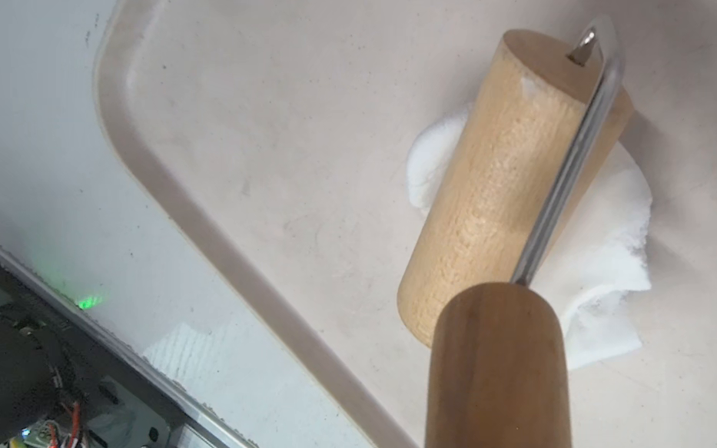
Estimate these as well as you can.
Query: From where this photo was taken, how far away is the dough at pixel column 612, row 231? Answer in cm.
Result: 14.7 centimetres.
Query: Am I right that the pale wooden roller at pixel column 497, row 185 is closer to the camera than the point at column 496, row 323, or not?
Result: No.
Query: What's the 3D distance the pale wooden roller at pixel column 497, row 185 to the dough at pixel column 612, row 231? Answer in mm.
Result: 43 millimetres.
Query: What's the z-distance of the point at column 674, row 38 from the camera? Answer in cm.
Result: 14.8 centimetres.
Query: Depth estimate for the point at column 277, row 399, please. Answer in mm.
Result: 286 millimetres.
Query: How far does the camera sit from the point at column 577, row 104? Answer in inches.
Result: 4.7 inches.
